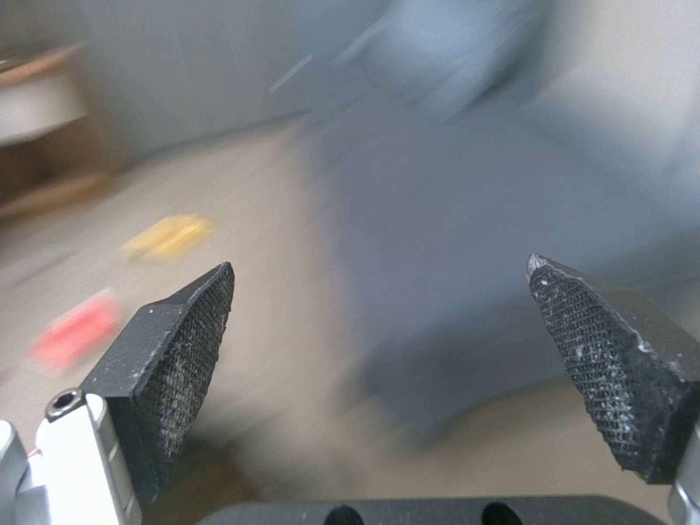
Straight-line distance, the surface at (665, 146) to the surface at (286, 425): 0.64 m.
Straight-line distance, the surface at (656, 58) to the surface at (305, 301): 0.62 m.
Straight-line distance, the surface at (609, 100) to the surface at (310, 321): 0.58 m.
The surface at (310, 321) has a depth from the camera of 0.62 m.
